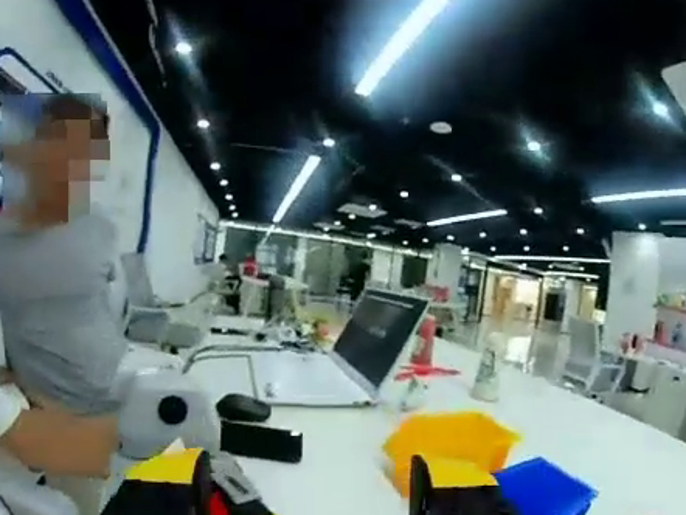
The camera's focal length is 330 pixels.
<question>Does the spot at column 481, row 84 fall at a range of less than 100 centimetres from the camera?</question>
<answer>No.</answer>
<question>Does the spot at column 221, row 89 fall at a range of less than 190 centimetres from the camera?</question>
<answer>No.</answer>
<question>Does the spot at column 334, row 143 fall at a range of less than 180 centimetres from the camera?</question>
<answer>No.</answer>
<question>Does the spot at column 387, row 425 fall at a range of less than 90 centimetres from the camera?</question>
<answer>Yes.</answer>
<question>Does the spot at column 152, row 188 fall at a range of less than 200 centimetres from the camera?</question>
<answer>No.</answer>
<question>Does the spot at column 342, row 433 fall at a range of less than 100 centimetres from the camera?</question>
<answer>Yes.</answer>
